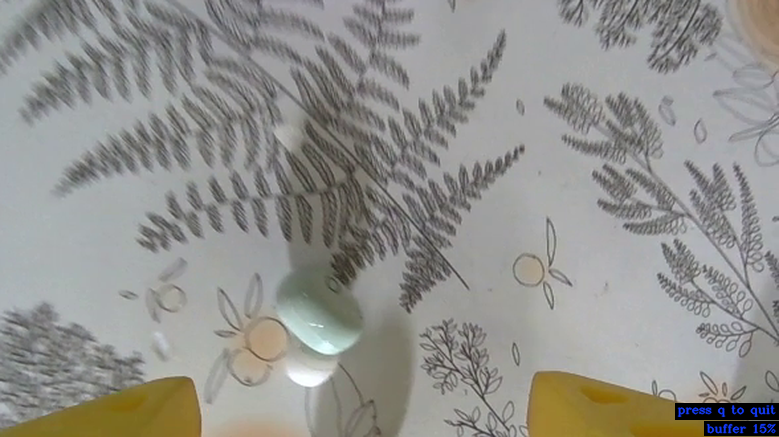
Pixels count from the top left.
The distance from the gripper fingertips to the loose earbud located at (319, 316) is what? About 33mm from the loose earbud located at (319, 316).
